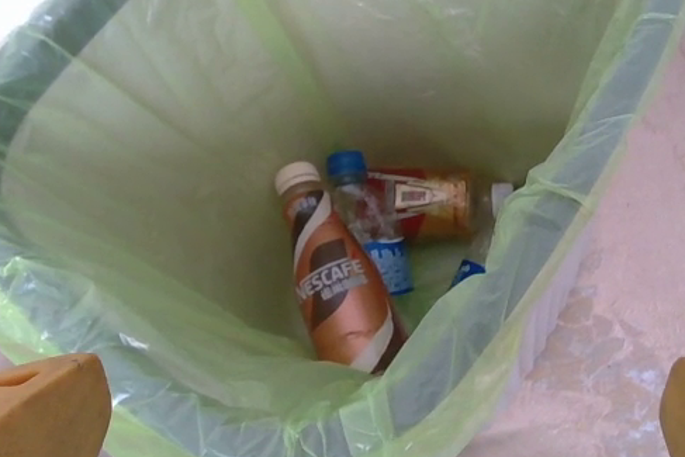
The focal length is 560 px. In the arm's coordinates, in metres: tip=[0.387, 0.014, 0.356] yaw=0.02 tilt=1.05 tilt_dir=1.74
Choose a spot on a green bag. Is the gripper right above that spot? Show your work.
Green bag: pixel (473, 9)
Spot straight below the gripper: (434, 422)
Gap right in the image ≈ 0.017 m
Gap up in the image ≈ 0.216 m
Image right, in the arm's axes = (cos(yaw), sin(yaw)) = (cos(0.02), sin(0.02)) = (1.000, 0.020)
Image up, in the arm's axes = (-sin(yaw), cos(yaw)) = (-0.020, 1.000)
Move = gap right * image right + gap up * image up = 0.017 * (1.000, 0.020) + 0.216 * (-0.020, 1.000) = (0.013, 0.216) m
New position = tip + move = (0.387, 0.014) + (0.013, 0.216) = (0.400, 0.230) m
Length of the move = sqrt(0.013^2 + 0.216^2) = 0.216 m
Lined up (within 0.02 m)? 0.216 >= 0.02, so no
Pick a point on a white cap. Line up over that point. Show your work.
White cap: pixel (301, 172)
Spot straight below the gripper: (434, 422)
Gap right in the image ≈ -0.120 m
Gap up in the image ≈ 0.196 m
Image right, in the arm's axes = (cos(yaw), sin(yaw)) = (cos(0.02), sin(0.02)) = (1.000, 0.020)
Image up, in the arm's axes = (-sin(yaw), cos(yaw)) = (-0.020, 1.000)
Move = gap right * image right + gap up * image up = -0.120 * (1.000, 0.020) + 0.196 * (-0.020, 1.000) = (-0.124, 0.194) m
New position = tip + move = (0.387, 0.014) + (-0.124, 0.194) = (0.263, 0.208) m
Length of the move = sqrt((-0.124)^2 + 0.194^2) = 0.230 m
Lined up before the move (within 0.02 m)? 0.230 >= 0.02, so no
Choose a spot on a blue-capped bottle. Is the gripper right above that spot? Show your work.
Blue-capped bottle: pixel (373, 224)
Spot straight below the gripper: (434, 422)
Gap right in the image ≈ -0.080 m
Gap up in the image ≈ 0.173 m
Image right, in the arm's axes = (cos(yaw), sin(yaw)) = (cos(0.02), sin(0.02)) = (1.000, 0.020)
Image up, in the arm's axes = (-sin(yaw), cos(yaw)) = (-0.020, 1.000)
Move = gap right * image right + gap up * image up = -0.080 * (1.000, 0.020) + 0.173 * (-0.020, 1.000) = (-0.083, 0.171) m
New position = tip + move = (0.387, 0.014) + (-0.083, 0.171) = (0.304, 0.185) m
Length of the move = sqrt((-0.083)^2 + 0.171^2) = 0.190 m
Lined up (within 0.02 m)? 0.190 >= 0.02, so no
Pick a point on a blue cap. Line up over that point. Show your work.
Blue cap: pixel (345, 163)
Spot straight below the gripper: (434, 422)
Gap right in the image ≈ -0.098 m
Gap up in the image ≈ 0.219 m
Image right, in the arm's axes = (cos(yaw), sin(yaw)) = (cos(0.02), sin(0.02)) = (1.000, 0.020)
Image up, in the arm's axes = (-sin(yaw), cos(yaw)) = (-0.020, 1.000)
Move = gap right * image right + gap up * image up = -0.098 * (1.000, 0.020) + 0.219 * (-0.020, 1.000) = (-0.102, 0.217) m
New position = tip + move = (0.387, 0.014) + (-0.102, 0.217) = (0.285, 0.231) m
Length of the move = sqrt((-0.102)^2 + 0.217^2) = 0.240 m
Lined up before the move (within 0.02 m)? 0.240 >= 0.02, so no
